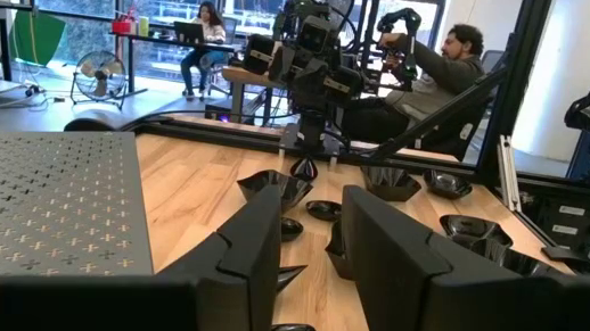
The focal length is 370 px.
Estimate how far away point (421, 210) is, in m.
0.59
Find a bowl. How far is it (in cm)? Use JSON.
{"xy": [390, 182], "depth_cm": 67.5}
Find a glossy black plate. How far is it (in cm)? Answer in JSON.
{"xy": [449, 187], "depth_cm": 66.4}
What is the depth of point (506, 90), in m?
0.68
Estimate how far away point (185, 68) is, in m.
4.41
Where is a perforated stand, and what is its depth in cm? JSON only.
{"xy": [29, 199], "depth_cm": 22.2}
